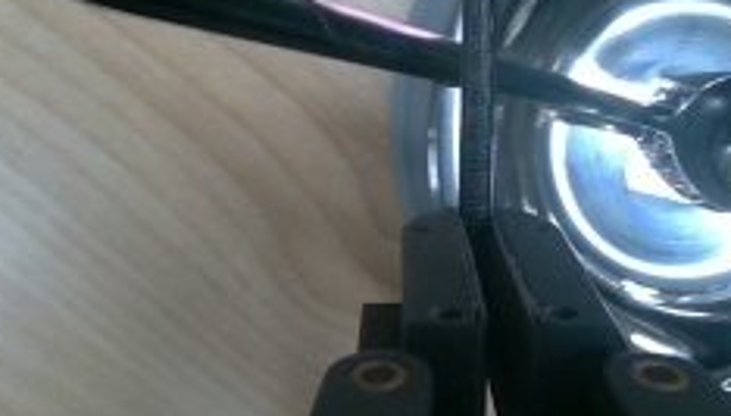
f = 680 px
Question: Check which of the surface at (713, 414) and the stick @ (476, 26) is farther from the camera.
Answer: The stick @ (476, 26)

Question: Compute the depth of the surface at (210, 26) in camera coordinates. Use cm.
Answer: About 9.9 centimetres

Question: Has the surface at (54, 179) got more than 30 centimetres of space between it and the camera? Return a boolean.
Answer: False

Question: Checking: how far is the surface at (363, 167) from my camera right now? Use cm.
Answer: About 17.8 centimetres

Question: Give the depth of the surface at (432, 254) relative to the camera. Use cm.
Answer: About 9.1 centimetres

